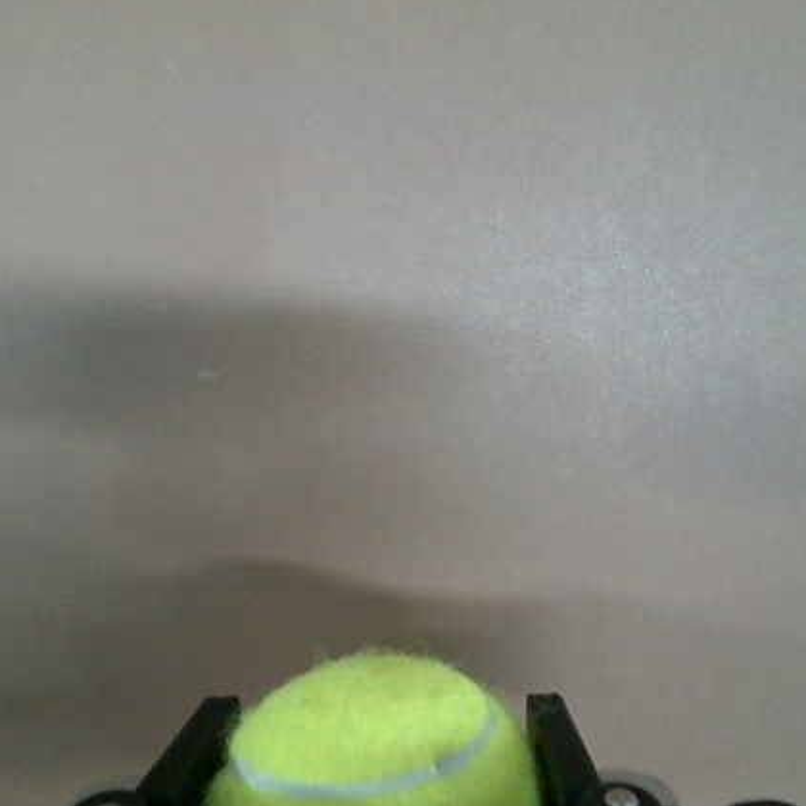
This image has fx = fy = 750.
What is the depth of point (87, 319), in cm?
18.6
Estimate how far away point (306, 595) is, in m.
0.202
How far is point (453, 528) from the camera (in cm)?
20.1
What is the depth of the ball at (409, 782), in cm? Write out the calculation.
Physical size ≈ 5.6 cm
Endpoints: (210, 782), (538, 782)
Size in pixels = 538 − 210 = 328 px
Distance from the camera = focal length × physical size / size in pixels = 750 × 5.6 / 328 = 12.8 cm
